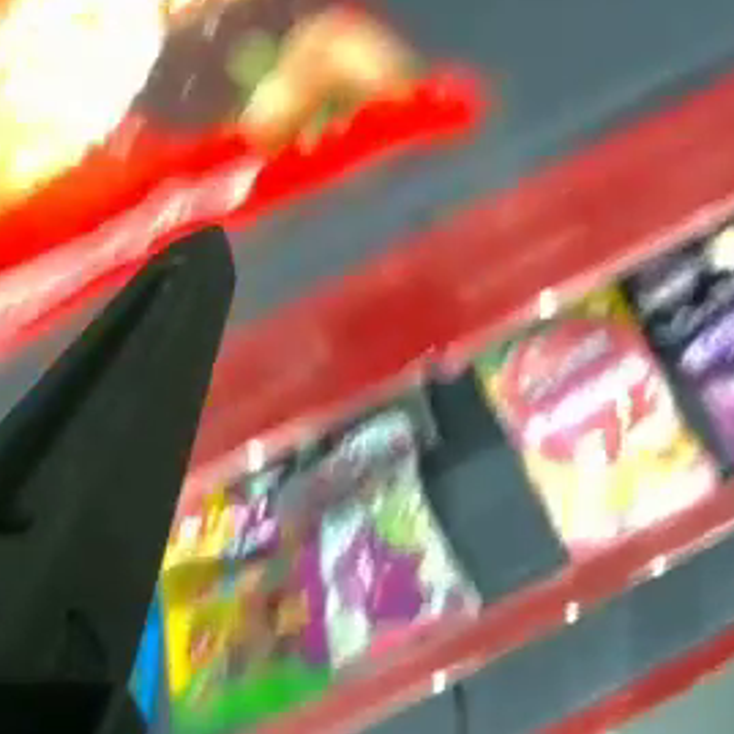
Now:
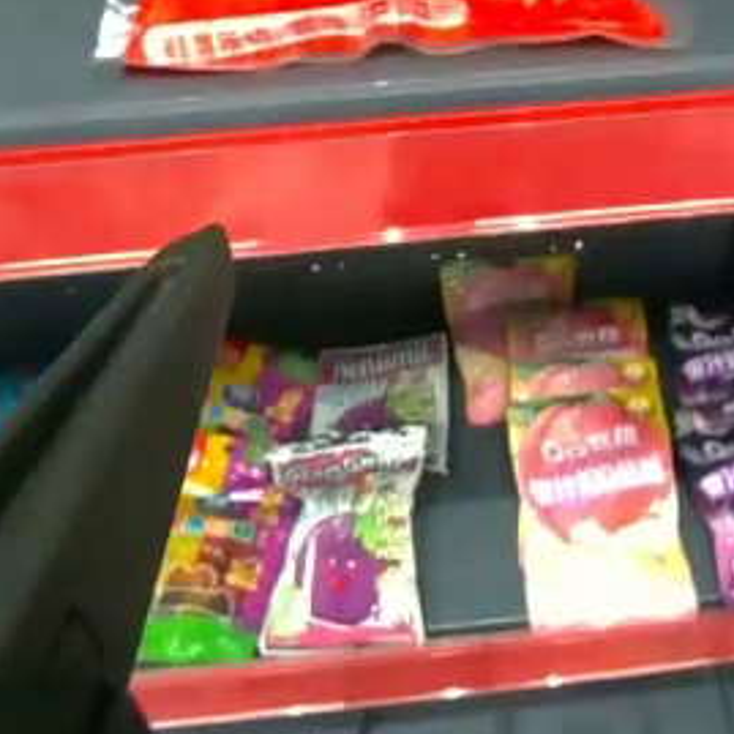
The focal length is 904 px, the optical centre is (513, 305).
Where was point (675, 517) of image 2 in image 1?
[669, 403]
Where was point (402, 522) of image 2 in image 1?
[418, 508]
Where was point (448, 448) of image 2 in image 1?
[434, 416]
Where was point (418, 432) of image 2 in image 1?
[399, 413]
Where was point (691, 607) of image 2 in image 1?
[708, 485]
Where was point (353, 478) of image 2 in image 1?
[356, 485]
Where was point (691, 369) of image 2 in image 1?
hidden
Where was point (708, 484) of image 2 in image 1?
[690, 357]
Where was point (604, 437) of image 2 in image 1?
[577, 353]
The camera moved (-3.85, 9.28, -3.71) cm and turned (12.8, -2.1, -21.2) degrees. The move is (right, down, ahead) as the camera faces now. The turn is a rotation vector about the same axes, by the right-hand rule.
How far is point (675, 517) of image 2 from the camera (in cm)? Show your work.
Match in image 1: (669, 403)
Lens distortion: small
Corrected for the turn = (669, 403) rotated by (-12.8, 2.1, 21.2) degrees = (625, 674)
Disparity in y = 674 − 517 = 157 px
Pixels from centre = 674 − 305 = 369 px
Depth = (focal length × move down − pixels from centre × move ahead) / disparity = (904 × 9.28 − 369 × (-3.71)) / 157 = (8389.12 − (-1368.99)) / 157 = 9758.11 / 157 = 62.2 cm
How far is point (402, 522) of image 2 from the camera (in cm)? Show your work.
Match in image 1: (418, 508)
Lens distortion: small
Corrected for the turn = (418, 508) rotated by (-12.8, 2.1, 21.2) degrees = (335, 682)
Disparity in y = 682 − 522 = 160 px
Pixels from centre = 682 − 305 = 377 px
Depth = (focal length × move down − pixels from centre × move ahead) / disparity = (904 × 9.28 − 377 × (-3.71)) / 160 = (8389.12 − (-1398.67)) / 160 = 9787.79 / 160 = 61.2 cm
